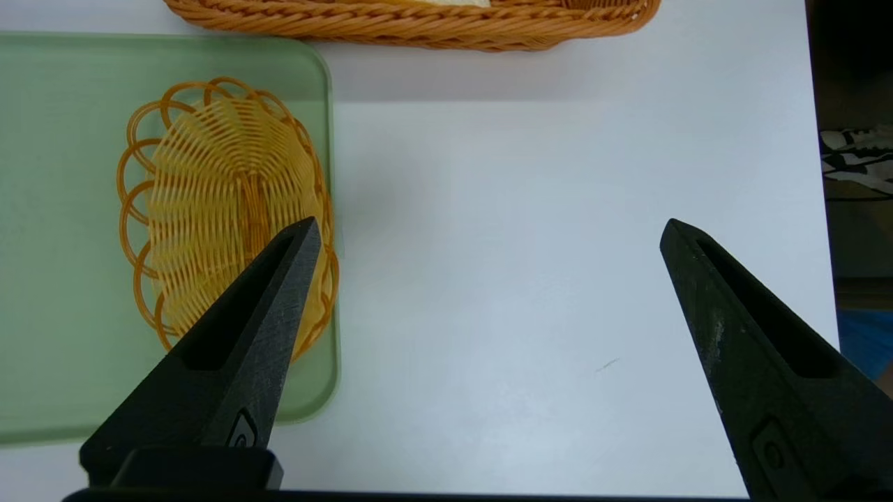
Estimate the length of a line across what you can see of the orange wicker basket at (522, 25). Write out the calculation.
True span ~ 25.8 cm
Edge pixels: (198, 25), (642, 25)
Apparent span = 642 - 198 = 444 px
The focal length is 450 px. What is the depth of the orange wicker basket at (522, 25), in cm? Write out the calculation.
Distance = focal length * true span / apparent span = 450 * 25.8 / 444 = 26.1 cm
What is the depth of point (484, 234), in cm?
33.5
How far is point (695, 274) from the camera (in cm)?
10.1
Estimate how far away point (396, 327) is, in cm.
32.2
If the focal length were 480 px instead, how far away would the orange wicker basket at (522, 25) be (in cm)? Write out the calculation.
Distance = focal length * true span / apparent span = 480 * 25.8 / 444 = 27.9 cm
